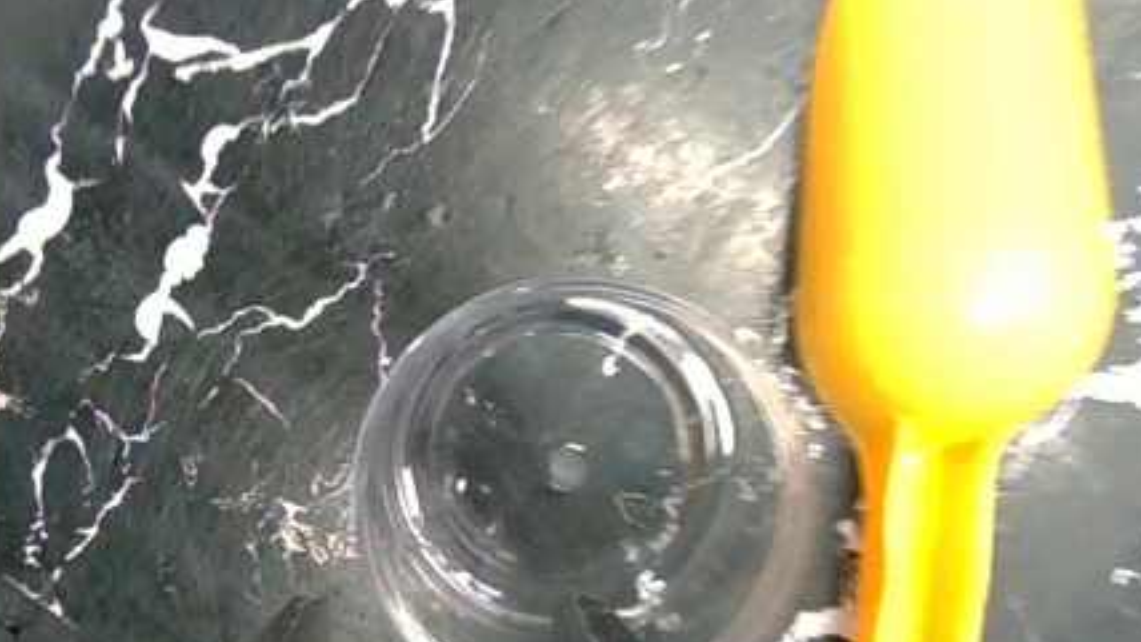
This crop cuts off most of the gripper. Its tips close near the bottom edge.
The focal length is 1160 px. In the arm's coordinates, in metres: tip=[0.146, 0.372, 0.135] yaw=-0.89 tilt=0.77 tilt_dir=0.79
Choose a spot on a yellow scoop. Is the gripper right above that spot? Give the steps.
Yellow scoop: at (950, 323)
Where the gripper would land: (491, 498)
Gap right in the picture ≈ 0.089 m
Gap up in the picture ≈ 0.040 m
Picture right, in the arm's axes = (cos(yaw), sin(yaw)) = (cos(-0.89), sin(-0.89)) = (0.629, -0.777)
Picture up, in the arm's axes = (-sin(yaw), cos(yaw)) = (0.777, 0.629)
Move = gap right × picture right + gap up × picture up = 0.089 × (0.629, -0.777) + 0.040 × (0.777, 0.629) = (0.087, -0.044) m
New position = tip + move = (0.146, 0.372) + (0.087, -0.044) = (0.233, 0.328) m
Distance to move = √(0.087² + (-0.044)²) = 0.097 m
Lined up (within 0.02 m)? 0.097 ≥ 0.02, so no
